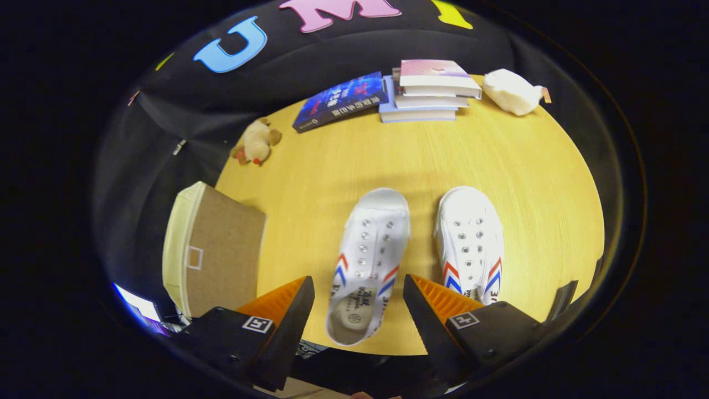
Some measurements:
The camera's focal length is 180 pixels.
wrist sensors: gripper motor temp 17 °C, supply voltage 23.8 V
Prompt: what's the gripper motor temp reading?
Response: 17 °C

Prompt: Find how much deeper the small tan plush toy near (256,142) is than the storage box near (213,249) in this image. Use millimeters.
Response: By about 224 mm.

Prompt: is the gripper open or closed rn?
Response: The gripper is open.

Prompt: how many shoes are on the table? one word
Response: Two

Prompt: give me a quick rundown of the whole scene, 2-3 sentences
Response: A fisheye view looks down on a light wood table with a pair of white sneakers with red and blue stripes near the gripper. Books, a small plush toy and a white lumpy object sit toward the back, with a cardboard-colored box at the left. Dark fabric with big colorful letters hangs behind the table.

